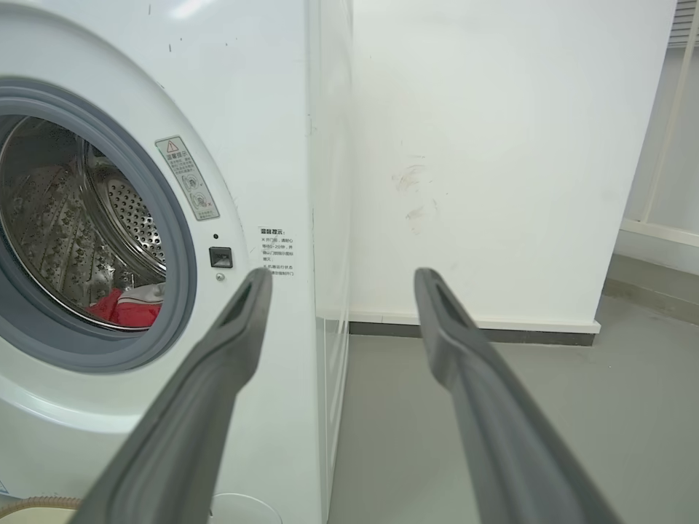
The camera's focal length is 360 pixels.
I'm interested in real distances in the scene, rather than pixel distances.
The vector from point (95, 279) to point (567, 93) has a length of 109 centimeters.
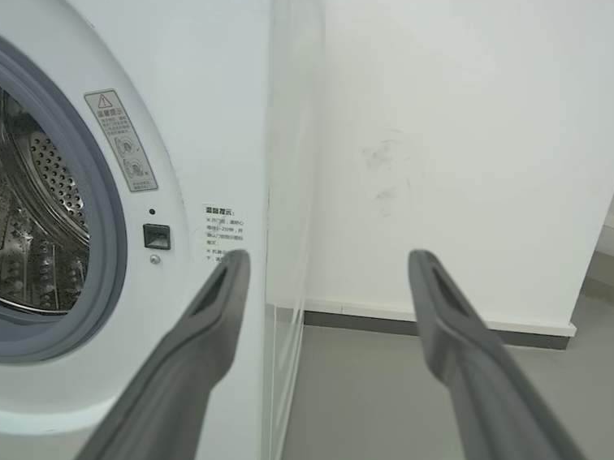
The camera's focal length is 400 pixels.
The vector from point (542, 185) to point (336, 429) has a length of 70 centimeters.
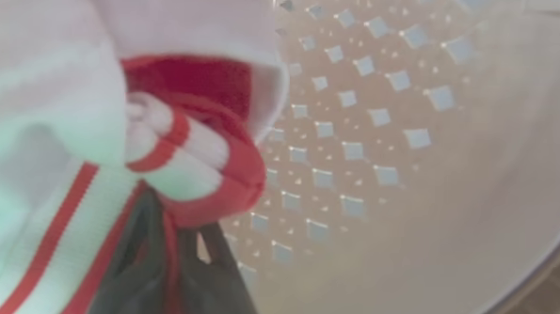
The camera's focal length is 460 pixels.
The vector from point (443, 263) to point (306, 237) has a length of 4 centimeters.
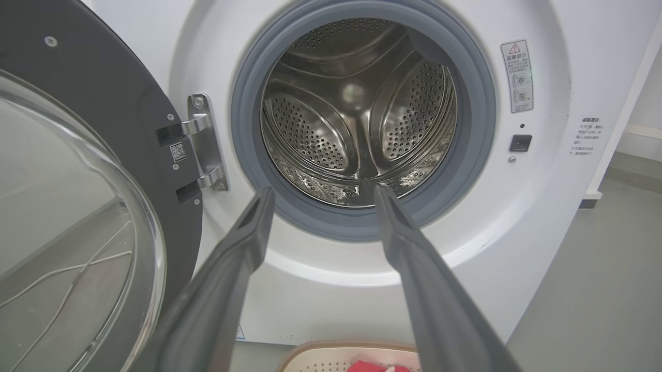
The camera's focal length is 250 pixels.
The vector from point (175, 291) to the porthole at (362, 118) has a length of 59 centimeters.
